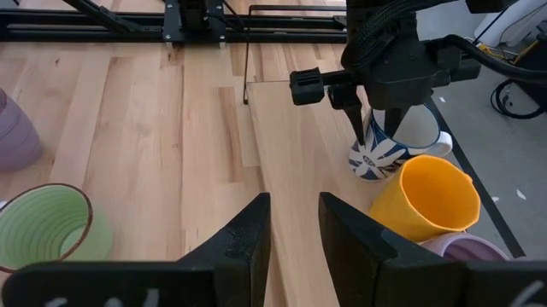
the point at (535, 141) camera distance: 1725 millimeters
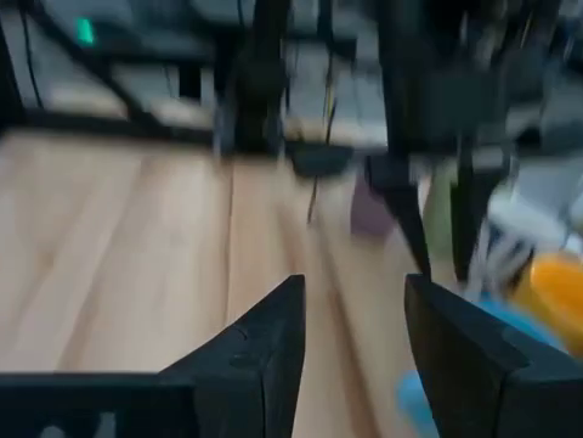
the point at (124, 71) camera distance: 886 millimeters
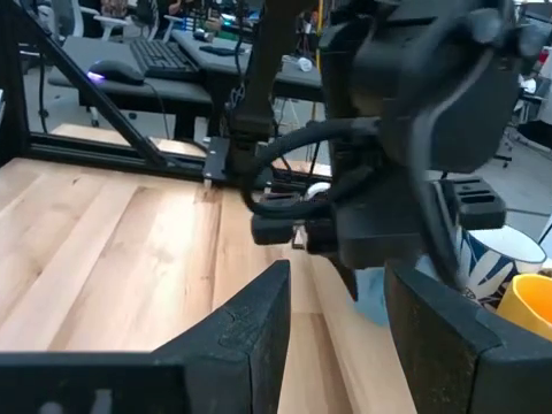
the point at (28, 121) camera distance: 632 millimeters
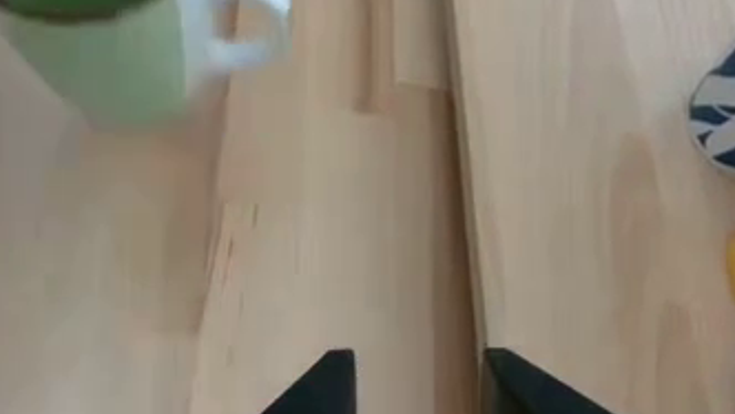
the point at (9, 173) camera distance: 336 millimeters
